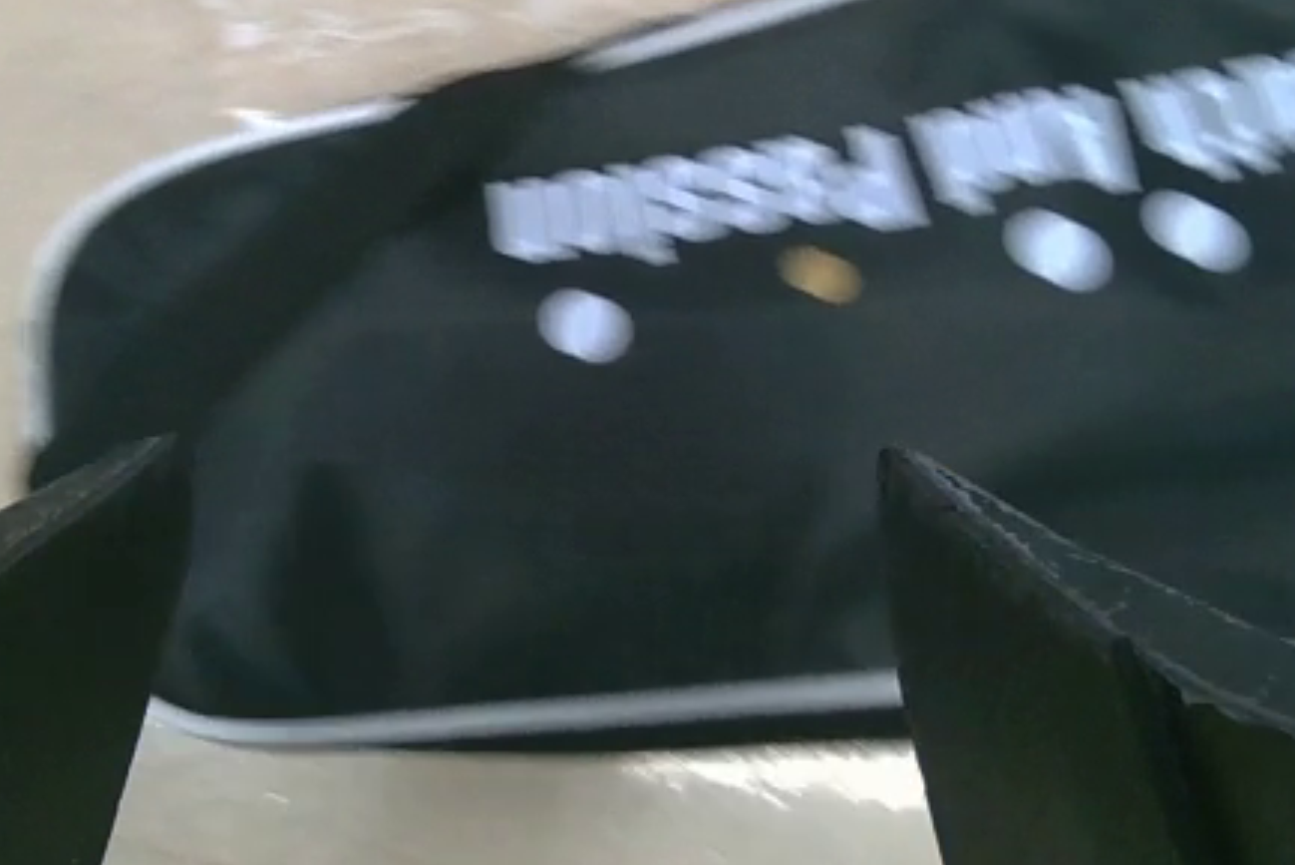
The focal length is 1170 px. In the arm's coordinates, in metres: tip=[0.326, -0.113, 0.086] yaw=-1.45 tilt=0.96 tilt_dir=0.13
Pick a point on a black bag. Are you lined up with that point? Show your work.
Black bag: pixel (1117, 199)
Spot straight below the gripper: (545, 459)
Gap right in the image: about 0.101 m
Gap up in the image: about 0.045 m
Image right, in the arm's axes = (cos(yaw), sin(yaw)) = (cos(-1.45), sin(-1.45)) = (0.121, -0.993)
Image up, in the arm's axes = (-sin(yaw), cos(yaw)) = (0.993, 0.121)
Move = gap right * image right + gap up * image up = 0.101 * (0.121, -0.993) + 0.045 * (0.993, 0.121) = (0.057, -0.095) m
Target = tip + move = (0.326, -0.113) + (0.057, -0.095) = (0.383, -0.208) m
Length of the move = sqrt(0.057^2 + (-0.095)^2) = 0.111 m
Lined up (within 0.02 m)? 0.111 >= 0.02, so no
